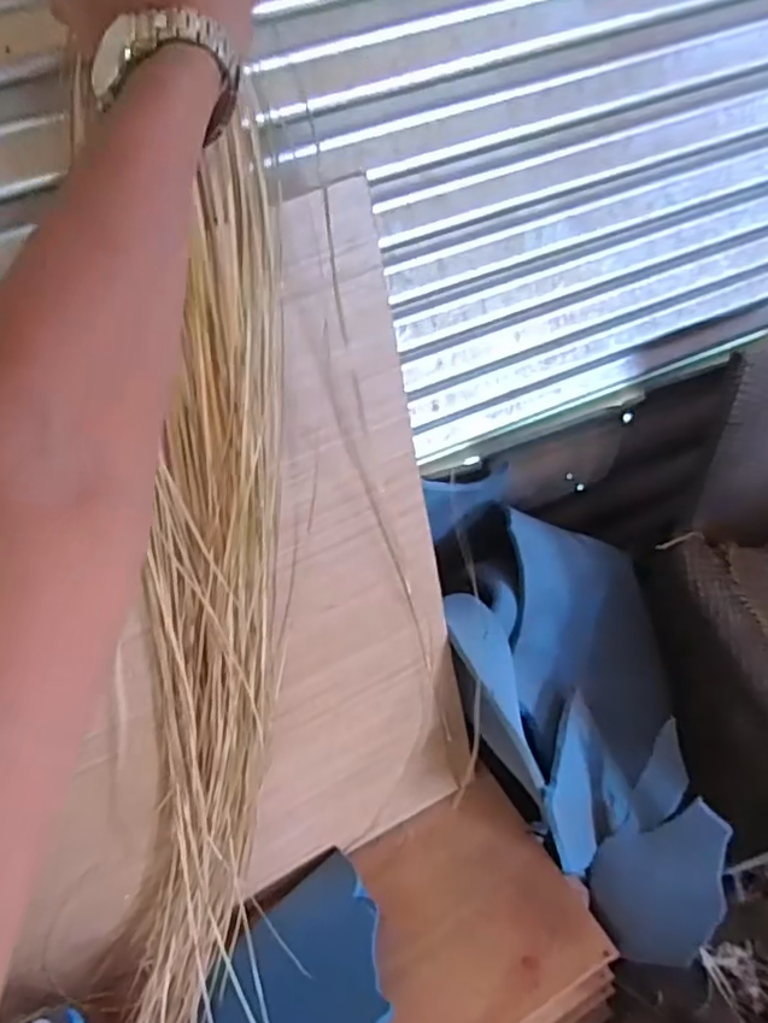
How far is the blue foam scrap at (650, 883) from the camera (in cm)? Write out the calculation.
Edges: (687, 805), (686, 968)
True size: about 23.7 cm
Size in pixels = sqrt((687 - 686)^2 + (968 - 805)^2) = 163 px
Focal length: about 670 px
Depth = focal length * true size / size in pixels = 670 * 23.7 / 163 = 97.4 cm
